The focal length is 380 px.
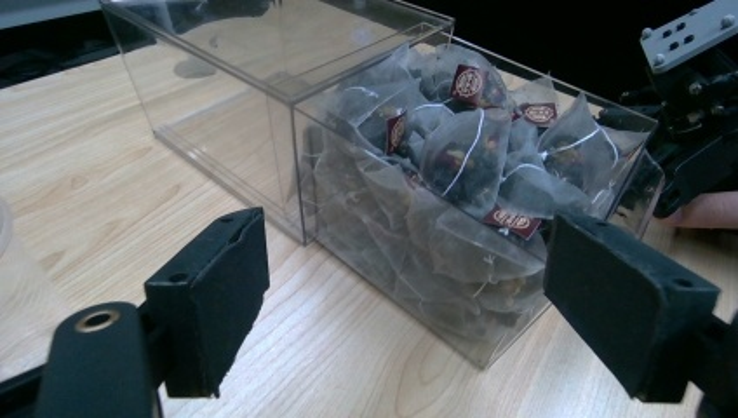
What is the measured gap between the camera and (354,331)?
0.706 ft

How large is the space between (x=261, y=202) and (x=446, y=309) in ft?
0.468

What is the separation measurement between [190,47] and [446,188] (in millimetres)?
159

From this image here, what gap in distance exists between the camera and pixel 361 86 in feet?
0.662

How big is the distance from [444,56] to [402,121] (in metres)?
0.074

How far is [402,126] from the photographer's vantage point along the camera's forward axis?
0.191 metres

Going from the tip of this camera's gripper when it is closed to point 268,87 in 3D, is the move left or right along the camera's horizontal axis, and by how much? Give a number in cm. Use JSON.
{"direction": "left", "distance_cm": 5.8}

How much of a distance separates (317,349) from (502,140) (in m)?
0.146

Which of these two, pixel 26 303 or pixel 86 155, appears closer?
pixel 26 303

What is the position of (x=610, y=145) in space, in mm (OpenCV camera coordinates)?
(126, -34, 197)

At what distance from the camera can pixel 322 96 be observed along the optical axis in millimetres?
190

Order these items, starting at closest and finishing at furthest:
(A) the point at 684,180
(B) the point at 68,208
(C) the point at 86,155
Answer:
(A) the point at 684,180
(B) the point at 68,208
(C) the point at 86,155

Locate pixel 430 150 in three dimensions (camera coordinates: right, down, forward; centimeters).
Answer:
(2.9, -2.8, 17.8)

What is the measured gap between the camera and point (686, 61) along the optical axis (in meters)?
0.225

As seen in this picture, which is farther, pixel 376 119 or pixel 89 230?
pixel 89 230

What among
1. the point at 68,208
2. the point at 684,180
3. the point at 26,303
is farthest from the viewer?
the point at 68,208

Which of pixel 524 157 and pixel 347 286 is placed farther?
pixel 347 286

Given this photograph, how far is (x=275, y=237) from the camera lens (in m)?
0.259

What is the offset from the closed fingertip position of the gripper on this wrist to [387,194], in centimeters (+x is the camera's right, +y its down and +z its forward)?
(-0.1, -1.5, 6.6)

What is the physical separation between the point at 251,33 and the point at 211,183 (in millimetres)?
157

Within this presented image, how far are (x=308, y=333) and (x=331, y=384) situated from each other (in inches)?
1.22

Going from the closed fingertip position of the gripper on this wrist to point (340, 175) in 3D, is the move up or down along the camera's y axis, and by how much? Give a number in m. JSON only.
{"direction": "up", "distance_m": 0.025}

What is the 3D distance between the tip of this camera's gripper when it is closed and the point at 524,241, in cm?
6.6

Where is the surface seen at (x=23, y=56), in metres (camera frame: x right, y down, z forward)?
(-1.463, -0.647, 1.591)

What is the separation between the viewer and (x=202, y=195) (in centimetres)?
28.2

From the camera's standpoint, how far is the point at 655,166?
0.762ft

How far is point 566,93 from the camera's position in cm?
24.3
